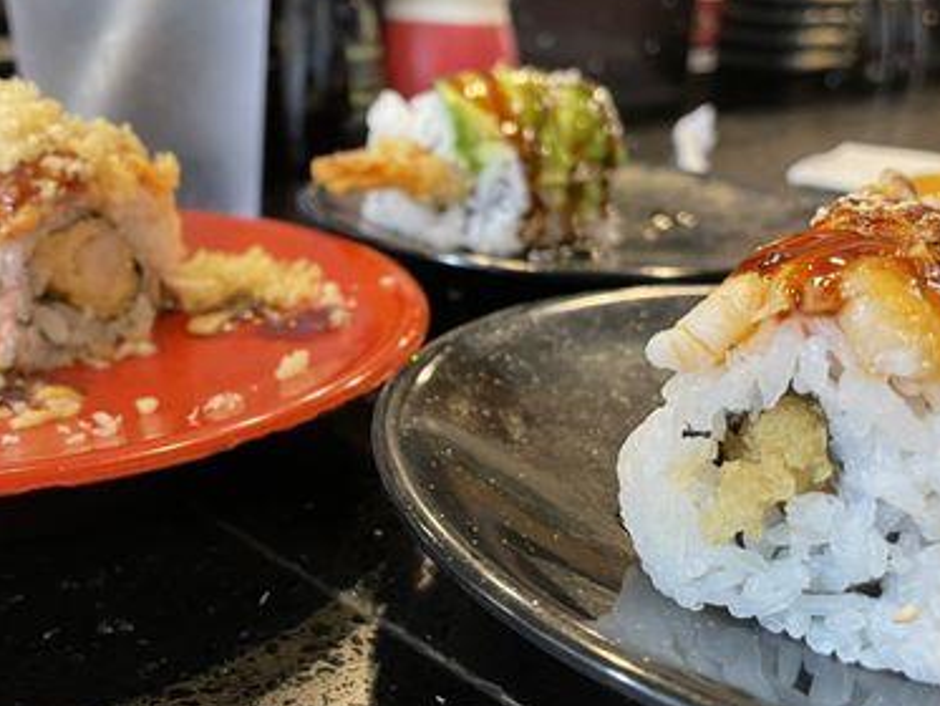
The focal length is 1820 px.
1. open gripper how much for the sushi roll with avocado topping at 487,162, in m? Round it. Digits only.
0.05
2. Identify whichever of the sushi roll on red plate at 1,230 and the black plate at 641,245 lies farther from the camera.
black plate
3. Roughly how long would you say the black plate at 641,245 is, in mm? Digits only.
140
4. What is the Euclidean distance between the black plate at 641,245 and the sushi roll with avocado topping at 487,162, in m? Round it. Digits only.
0.05
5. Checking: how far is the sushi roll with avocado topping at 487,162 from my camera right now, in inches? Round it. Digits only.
19
